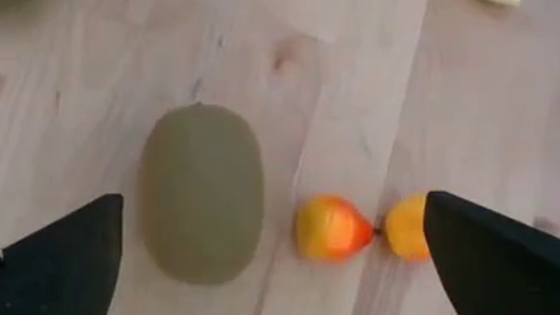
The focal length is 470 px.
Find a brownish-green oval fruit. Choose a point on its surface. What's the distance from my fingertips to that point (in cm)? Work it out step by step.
Where the fingertips would meet: pixel (272, 208), depth: about 11.0 cm
Brownish-green oval fruit: pixel (200, 160), depth: about 17.3 cm
Forward = object depth - fingertip depth = 17.3 - 11.0 = 6.3 cm
Right of the fingertips: about -2.0 cm
Down from the fingertips: about -0.7 cm
Distance = sqrt(forward^2 + right^2 + down^2) = sqrt(6.3^2 + (-2.0)^2 + (-0.7)^2) = 6.6 cm
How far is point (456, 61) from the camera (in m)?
0.265
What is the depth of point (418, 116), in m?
0.251
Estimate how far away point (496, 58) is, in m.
0.273
